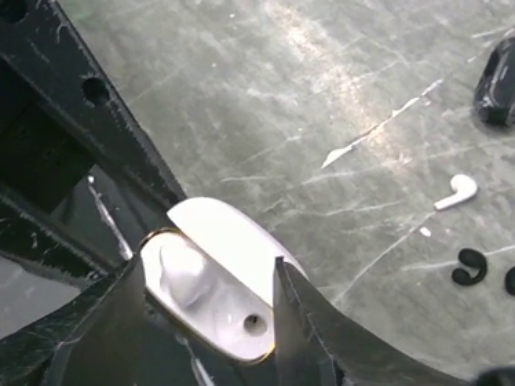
Question: Teleop check — nudging the hand 100 mm forward, would it still be short of the white earbud seen at <464, 188>? Format: JSON
Answer: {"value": true}

Question: sideways move needed to align with the white earbud seen at <464, 188> in millimeters? Format: JSON Positive means right.
Answer: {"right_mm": 178}

